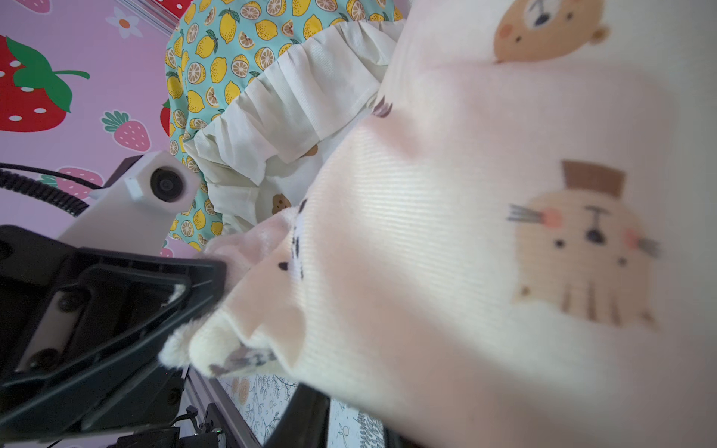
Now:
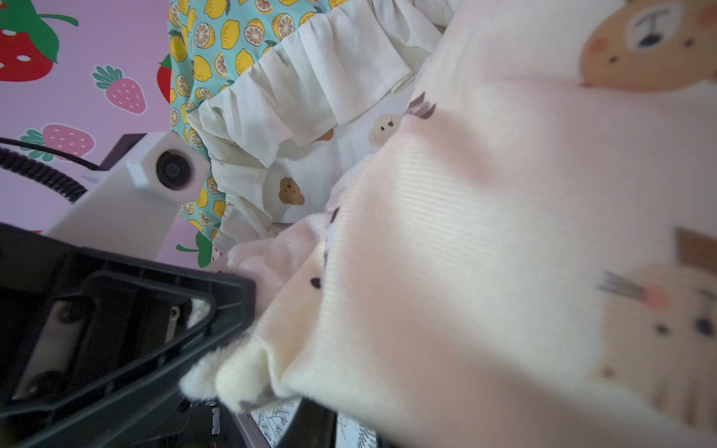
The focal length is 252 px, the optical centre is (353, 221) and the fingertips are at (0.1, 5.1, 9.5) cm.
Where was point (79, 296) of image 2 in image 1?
[77, 286]
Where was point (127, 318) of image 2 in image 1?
[119, 310]
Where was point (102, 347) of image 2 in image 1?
[94, 333]
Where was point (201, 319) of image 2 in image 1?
[178, 297]
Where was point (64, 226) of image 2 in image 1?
[68, 233]
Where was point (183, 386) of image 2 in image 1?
[161, 356]
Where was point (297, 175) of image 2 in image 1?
[287, 191]
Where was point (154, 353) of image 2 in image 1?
[136, 328]
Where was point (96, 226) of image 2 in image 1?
[97, 235]
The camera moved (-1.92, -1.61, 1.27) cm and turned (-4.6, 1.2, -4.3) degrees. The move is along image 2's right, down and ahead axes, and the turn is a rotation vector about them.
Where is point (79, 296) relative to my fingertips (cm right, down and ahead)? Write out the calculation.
Match in image 1: (77, 286)
Lens distortion: small
Corrected for the turn = (77, 286) rotated by (4.6, -1.2, 4.3) degrees = (66, 245)
Disparity in y = 245 - 296 = -51 px
Pixels from centre = 245 - 221 = 24 px
Depth = (focal length · move down - pixels from centre · move ahead) / disparity = (252 · (-1.61) - 24 · 1.27) / (-51) = (-405.72 - 30.48) / (-51) = -436.2 / (-51) = 8.6 cm
Right of the camera ≈ -9.5 cm
Down from the camera ≈ 2.4 cm
Offset = (right, down, depth) - fingertips = (-9.5, 2.4, 8.6) - (0.1, 5.1, 9.5) = (-9.6, -2.7, -0.9) cm
Would the fingertips close on that exact spot? no
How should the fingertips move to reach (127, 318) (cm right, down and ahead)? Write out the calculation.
Match in image 1: (119, 310)
Lens distortion: small
Corrected for the turn = (119, 310) rotated by (4.6, -1.2, 4.3) degrees = (109, 272)
Disparity in y = 272 - 318 = -46 px
Pixels from centre = 272 - 221 = 51 px
Depth = (focal length · move down - pixels from centre · move ahead) / disparity = (252 · (-1.61) - 51 · 1.27) / (-46) = (-405.72 - 64.77) / (-46) = -470.49 / (-46) = 10.2 cm
Right of the camera ≈ -9.2 cm
Down from the camera ≈ 3.7 cm
Offset = (right, down, depth) - fingertips = (-9.2, 3.7, 10.2) - (0.1, 5.1, 9.5) = (-9.3, -1.4, 0.7) cm
Would the fingertips close on that exact spot? no
